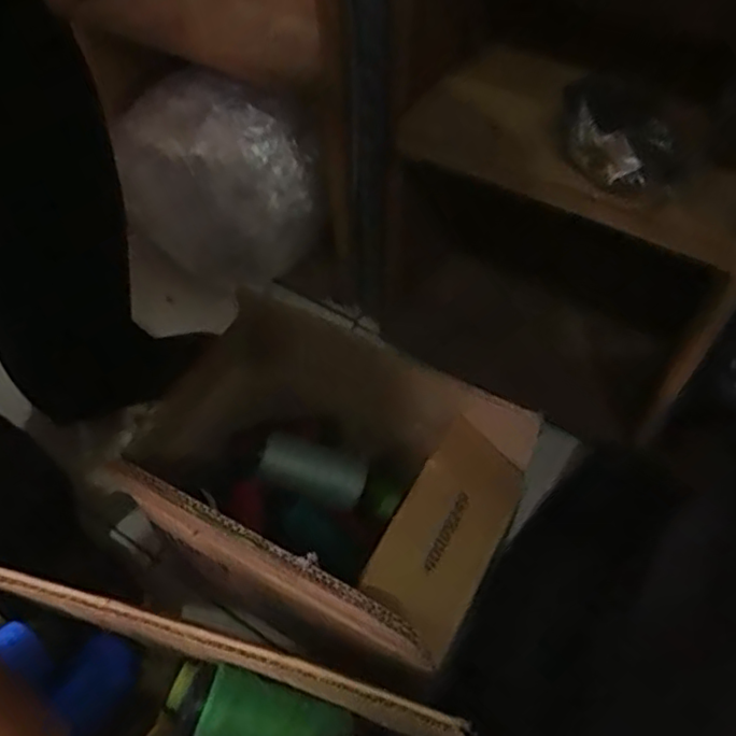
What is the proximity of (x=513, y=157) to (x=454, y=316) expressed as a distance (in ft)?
1.321

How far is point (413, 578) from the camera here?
509mm

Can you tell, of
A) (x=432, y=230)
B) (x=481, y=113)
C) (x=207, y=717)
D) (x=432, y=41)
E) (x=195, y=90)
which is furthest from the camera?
(x=432, y=230)

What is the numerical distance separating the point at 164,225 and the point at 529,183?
475mm

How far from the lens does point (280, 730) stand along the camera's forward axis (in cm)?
42.8

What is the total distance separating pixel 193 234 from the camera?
0.834 m

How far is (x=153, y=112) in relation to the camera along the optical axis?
2.619 ft

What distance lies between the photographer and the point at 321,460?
0.656 metres

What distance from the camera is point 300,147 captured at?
783 millimetres

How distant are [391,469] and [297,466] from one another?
4.25 inches

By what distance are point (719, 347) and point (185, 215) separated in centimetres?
61.4

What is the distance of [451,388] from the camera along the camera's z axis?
1.782 feet

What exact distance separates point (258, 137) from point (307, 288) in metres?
0.221

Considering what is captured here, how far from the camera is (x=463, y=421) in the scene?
563mm

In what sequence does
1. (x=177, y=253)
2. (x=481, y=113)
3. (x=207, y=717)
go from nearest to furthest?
(x=207, y=717)
(x=481, y=113)
(x=177, y=253)

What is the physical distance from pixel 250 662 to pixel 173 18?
2.354ft

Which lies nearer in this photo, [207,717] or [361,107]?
[207,717]

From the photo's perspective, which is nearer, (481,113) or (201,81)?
(481,113)

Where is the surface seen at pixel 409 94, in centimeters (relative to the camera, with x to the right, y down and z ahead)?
(3.8, -25.1, 62.5)

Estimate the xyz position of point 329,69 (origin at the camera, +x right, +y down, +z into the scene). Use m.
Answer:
(-0.037, -0.289, 0.660)

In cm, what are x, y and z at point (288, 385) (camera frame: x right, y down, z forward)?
(-7.5, 1.7, 64.7)

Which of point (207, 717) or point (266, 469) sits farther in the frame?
point (266, 469)

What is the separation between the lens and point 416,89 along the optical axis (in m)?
0.617
